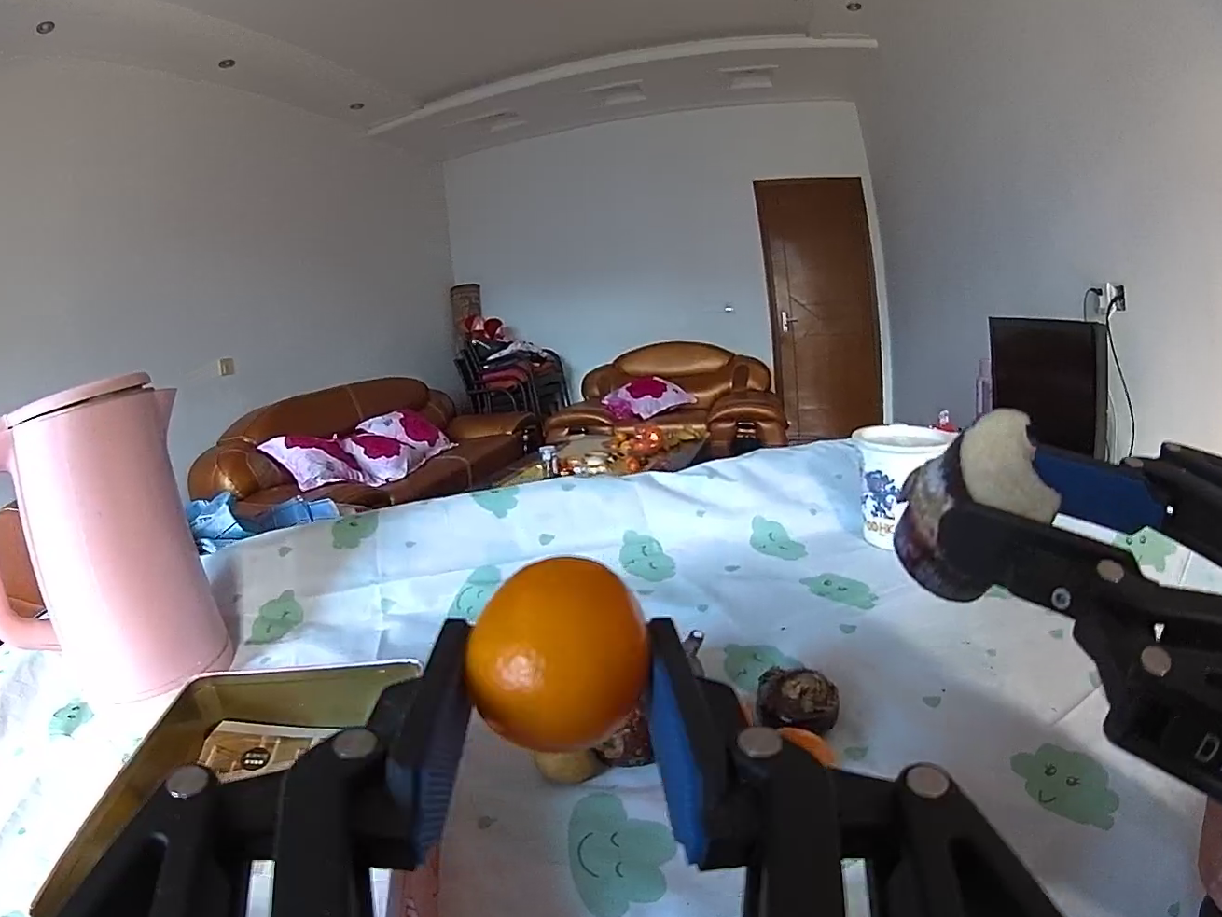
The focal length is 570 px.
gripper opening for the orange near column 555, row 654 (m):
0.036
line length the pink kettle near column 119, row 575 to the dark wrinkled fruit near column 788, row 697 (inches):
16.0
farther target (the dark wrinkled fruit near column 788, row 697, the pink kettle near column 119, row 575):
pink kettle
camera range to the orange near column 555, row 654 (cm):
9.6
